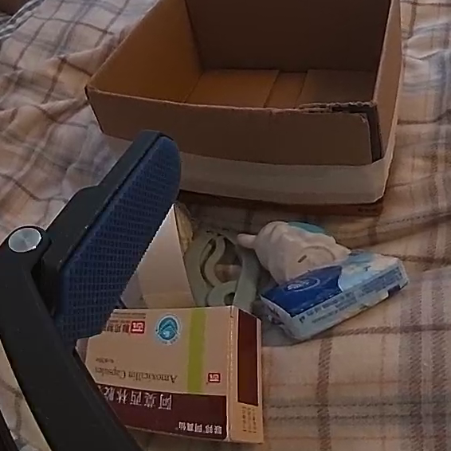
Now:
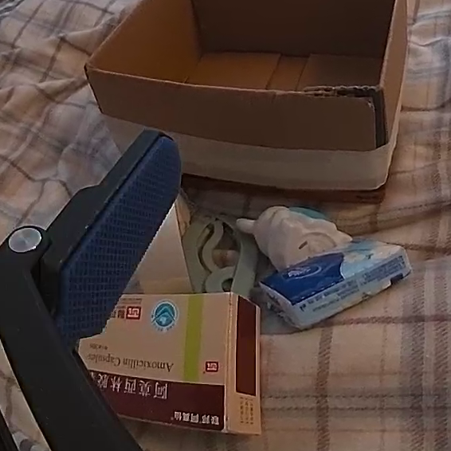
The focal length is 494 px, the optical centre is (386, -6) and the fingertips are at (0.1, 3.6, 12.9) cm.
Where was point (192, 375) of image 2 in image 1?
[195, 387]
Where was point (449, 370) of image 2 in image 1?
[447, 378]
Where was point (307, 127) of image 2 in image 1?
[303, 144]
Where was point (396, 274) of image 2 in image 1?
[393, 285]
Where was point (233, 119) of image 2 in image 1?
[232, 136]
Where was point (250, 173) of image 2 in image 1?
[250, 189]
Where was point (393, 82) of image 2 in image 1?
[388, 97]
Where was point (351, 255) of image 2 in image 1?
[349, 268]
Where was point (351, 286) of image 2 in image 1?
[349, 298]
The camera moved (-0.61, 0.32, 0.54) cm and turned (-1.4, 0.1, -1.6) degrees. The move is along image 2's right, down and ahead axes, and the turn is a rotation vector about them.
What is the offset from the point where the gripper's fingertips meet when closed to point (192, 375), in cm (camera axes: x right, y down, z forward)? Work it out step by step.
Same point in image 1: (195, 387)
Lens distortion: too large to triangulate
Depth by eye ≈ 16.6 cm
Right of the camera ≈ -9.1 cm
Down from the camera ≈ 17.9 cm
Offset = (right, down, depth) - fingertips = (-9.1, 17.9, 16.6) - (0.1, 3.6, 12.9) = (-9.2, 14.3, 3.7) cm
If I closed now, would that point be between the fingertips? no
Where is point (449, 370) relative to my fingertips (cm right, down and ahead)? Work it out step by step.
Same point in image 1: (447, 378)
Lens distortion: too large to triangulate
Depth by eye ≈ 18.9 cm
Right of the camera ≈ 3.0 cm
Down from the camera ≈ 18.4 cm
Offset = (right, down, depth) - fingertips = (3.0, 18.4, 18.9) - (0.1, 3.6, 12.9) = (2.9, 14.8, 6.0) cm
If I closed now, would that point be between the fingertips? no
